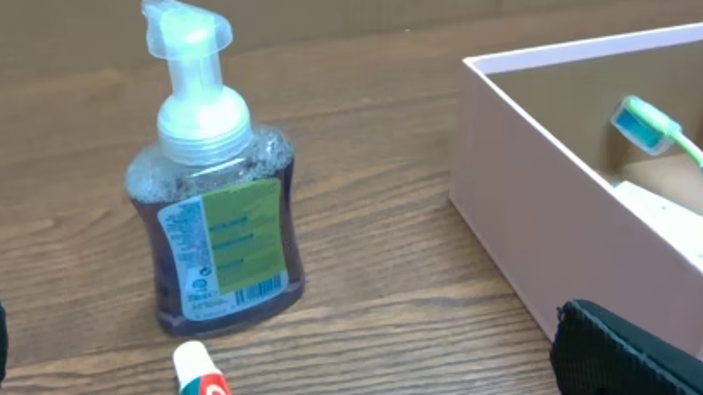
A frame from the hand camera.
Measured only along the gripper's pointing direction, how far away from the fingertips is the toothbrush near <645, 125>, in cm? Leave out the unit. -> 24.2
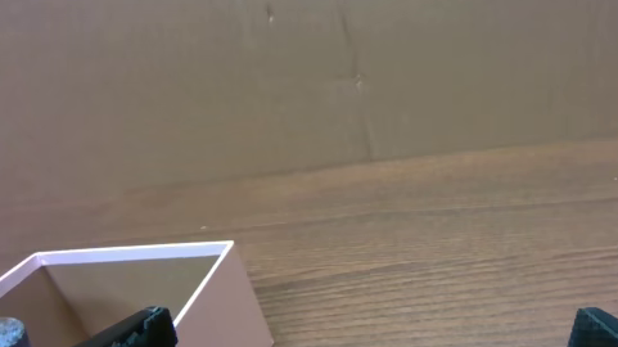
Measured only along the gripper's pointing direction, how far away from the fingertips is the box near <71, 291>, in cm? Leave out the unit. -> 20.5
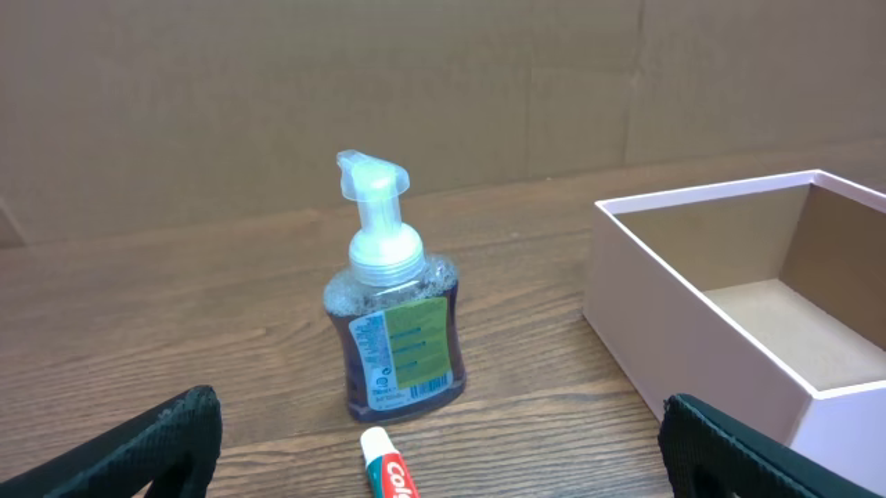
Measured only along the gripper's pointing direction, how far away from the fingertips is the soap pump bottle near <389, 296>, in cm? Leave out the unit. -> 14.5
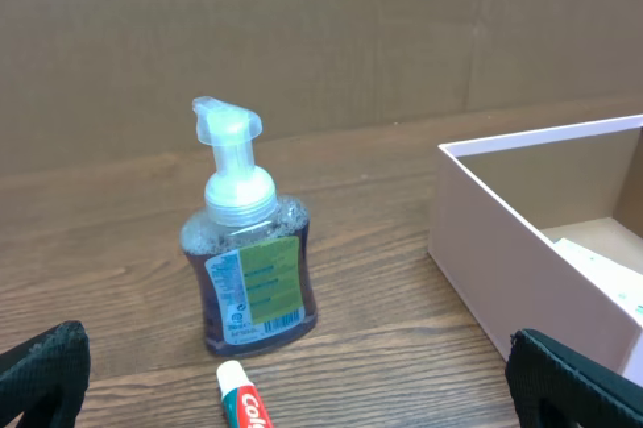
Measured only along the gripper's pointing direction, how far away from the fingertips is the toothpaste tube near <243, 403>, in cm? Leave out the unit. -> 9.5
